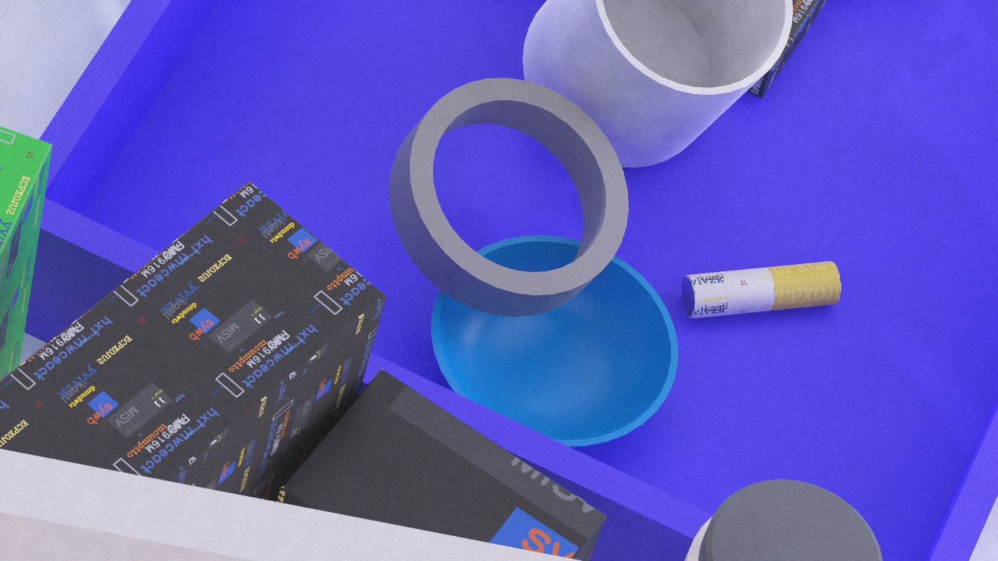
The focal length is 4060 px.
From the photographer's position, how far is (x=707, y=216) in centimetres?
173.0

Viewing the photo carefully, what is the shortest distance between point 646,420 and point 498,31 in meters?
0.20

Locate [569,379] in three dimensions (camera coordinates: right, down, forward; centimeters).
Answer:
(2.9, 4.1, 166.5)

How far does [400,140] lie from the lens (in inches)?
67.84

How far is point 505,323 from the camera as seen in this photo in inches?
65.96

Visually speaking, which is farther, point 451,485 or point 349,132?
point 349,132

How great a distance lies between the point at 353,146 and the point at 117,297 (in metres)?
0.33

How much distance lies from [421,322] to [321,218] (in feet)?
0.21

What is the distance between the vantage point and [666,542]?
1562 mm

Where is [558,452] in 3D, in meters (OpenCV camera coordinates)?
(0.023, 0.066, 1.563)

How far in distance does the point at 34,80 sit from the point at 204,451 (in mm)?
378

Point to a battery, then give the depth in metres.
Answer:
(760, 290), 1.692 metres

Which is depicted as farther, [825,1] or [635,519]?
[825,1]

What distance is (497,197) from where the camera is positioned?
5.629ft

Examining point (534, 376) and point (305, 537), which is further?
point (534, 376)

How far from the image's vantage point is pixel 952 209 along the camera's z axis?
69.10 inches

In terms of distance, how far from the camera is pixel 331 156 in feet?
5.62

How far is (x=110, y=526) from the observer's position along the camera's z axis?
112.1 cm
